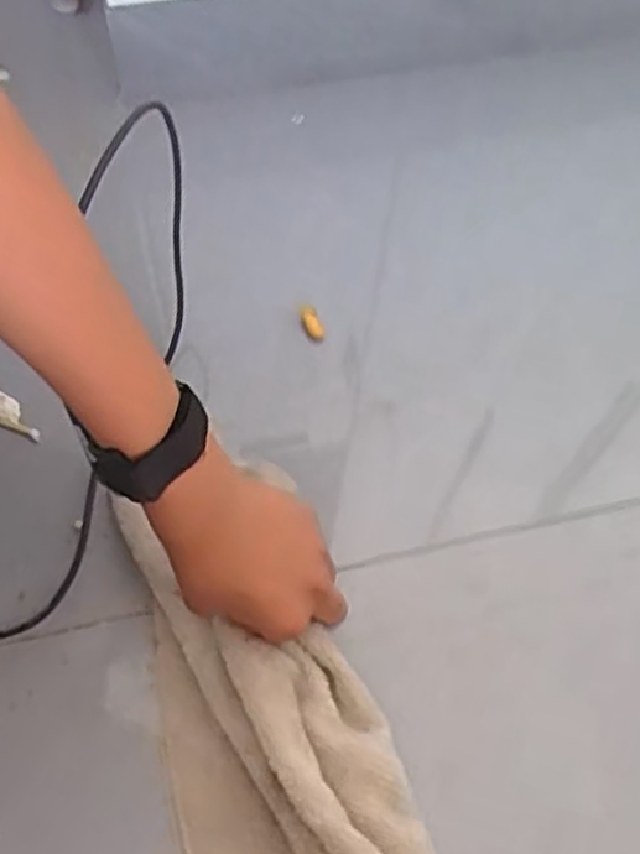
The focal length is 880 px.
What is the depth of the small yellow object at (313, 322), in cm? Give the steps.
Opposite edges: (303, 306), (321, 342)
Actual size ≈ 3.1 cm
Size in the image = √((321 − 303)² + (342 − 306)²) = 40 px
Depth = focal length × actual size ÷ size in the image = 880 × 3.1 ÷ 40 = 68.2 cm
